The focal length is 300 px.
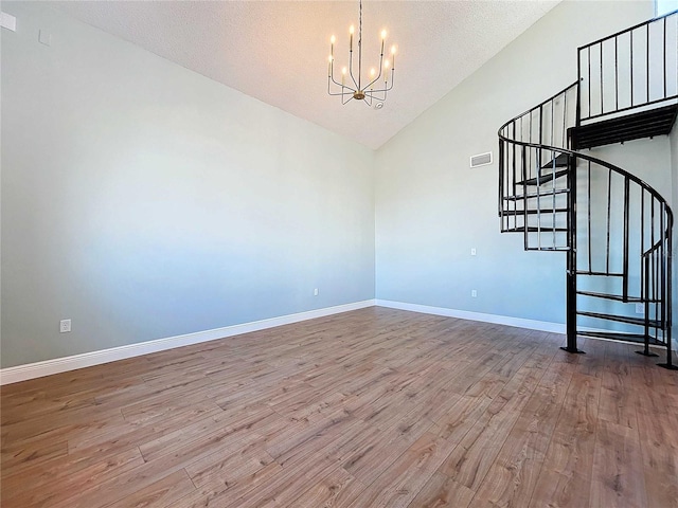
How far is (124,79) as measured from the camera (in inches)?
126

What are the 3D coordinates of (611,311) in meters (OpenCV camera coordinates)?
(3.36, 0.71, 3.66)

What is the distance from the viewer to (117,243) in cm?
315

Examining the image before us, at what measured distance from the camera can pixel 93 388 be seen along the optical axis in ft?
8.18

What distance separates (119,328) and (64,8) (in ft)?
10.4

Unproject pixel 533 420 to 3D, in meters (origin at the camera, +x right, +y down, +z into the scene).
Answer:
(1.28, 1.10, 1.95)

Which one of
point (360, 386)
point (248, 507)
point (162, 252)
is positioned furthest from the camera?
point (162, 252)

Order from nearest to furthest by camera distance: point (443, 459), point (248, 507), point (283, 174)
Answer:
point (248, 507) → point (443, 459) → point (283, 174)

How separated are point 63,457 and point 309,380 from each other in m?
1.60

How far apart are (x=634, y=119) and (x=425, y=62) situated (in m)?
2.63

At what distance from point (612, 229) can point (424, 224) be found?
2.57m

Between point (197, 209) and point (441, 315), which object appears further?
point (441, 315)

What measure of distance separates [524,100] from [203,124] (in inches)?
178

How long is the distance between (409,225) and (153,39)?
455 centimetres

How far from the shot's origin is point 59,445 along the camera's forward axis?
1.75 m

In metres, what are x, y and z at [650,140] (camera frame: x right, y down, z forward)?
(3.62, -1.32, 3.44)

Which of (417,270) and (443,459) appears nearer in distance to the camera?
(443,459)

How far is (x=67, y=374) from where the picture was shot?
2.80m

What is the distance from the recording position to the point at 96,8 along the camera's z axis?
2863mm

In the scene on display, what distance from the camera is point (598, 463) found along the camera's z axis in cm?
155

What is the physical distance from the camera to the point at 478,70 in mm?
4750

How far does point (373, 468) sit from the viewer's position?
153 cm

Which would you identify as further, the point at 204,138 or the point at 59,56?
the point at 204,138
